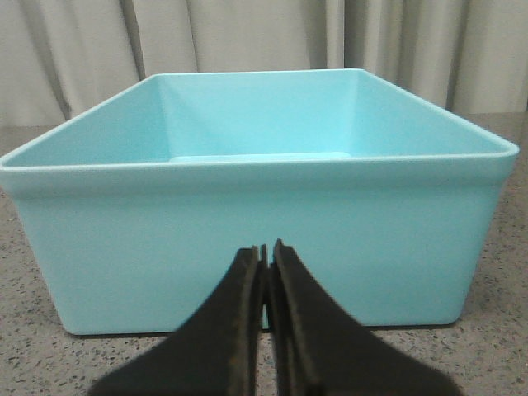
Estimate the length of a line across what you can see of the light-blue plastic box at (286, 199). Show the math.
Physical size ≈ 21.7 cm
Endpoints: (17, 207), (498, 193)
Size in the image = √((498 − 17)² + (207 − 193)²) = 481 px
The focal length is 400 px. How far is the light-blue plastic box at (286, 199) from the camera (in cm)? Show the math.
Depth = focal length × physical size ÷ size in the image = 400 × 21.7 ÷ 481 = 18.0 cm
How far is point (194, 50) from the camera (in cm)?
64.6
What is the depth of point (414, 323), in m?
0.218
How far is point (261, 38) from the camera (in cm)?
63.4
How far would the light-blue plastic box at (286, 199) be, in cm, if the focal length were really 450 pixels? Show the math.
Depth = focal length × physical size ÷ size in the image = 450 × 21.7 ÷ 481 = 20.3 cm
